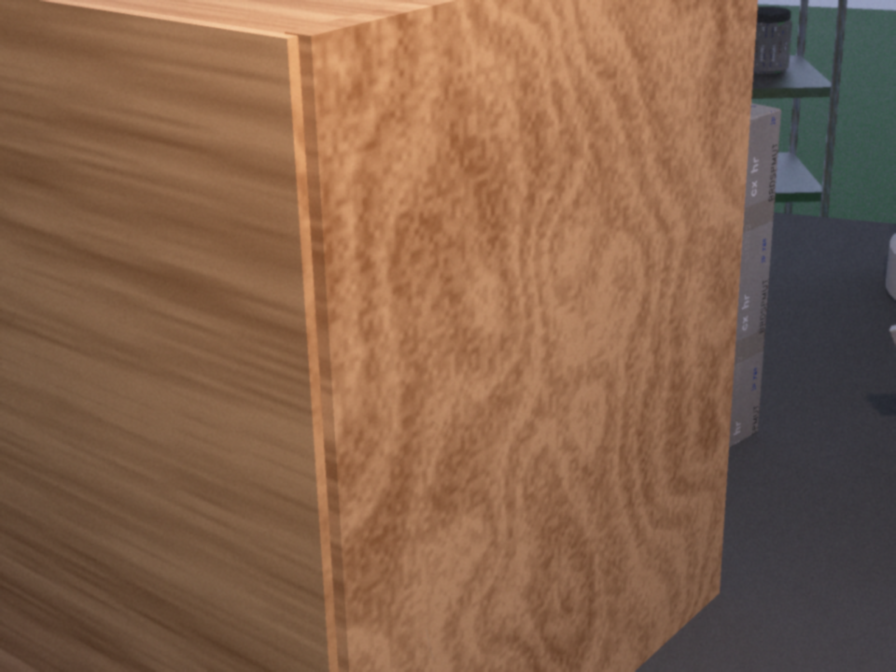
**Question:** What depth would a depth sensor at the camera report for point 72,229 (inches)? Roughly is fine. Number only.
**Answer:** 16

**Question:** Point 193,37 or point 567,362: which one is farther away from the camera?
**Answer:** point 567,362

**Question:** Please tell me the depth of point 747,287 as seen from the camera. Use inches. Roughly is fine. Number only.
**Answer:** 27

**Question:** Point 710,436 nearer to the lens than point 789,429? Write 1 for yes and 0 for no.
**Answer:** 1

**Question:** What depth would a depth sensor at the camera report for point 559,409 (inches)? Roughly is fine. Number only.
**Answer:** 18

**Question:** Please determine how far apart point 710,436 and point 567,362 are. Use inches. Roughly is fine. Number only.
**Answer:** 5

